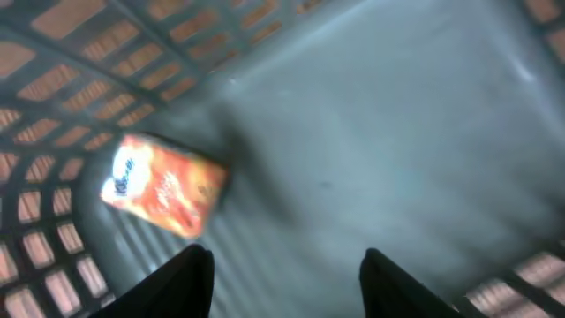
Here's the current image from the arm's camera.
In this picture, how far from the camera is the blurred orange packet at pixel [163, 195] in cm? Answer in a sentence.

From the viewpoint of this photo, the blurred orange packet at pixel [163, 195] is 19.4 centimeters away.

Compared to 20 centimeters, is the blurred orange packet at pixel [163, 195] wider? Yes or no?

no

Camera distance of the basket at pixel [397, 133] in cm? Answer in a sentence.

From the viewpoint of this photo, the basket at pixel [397, 133] is 21.5 centimeters away.

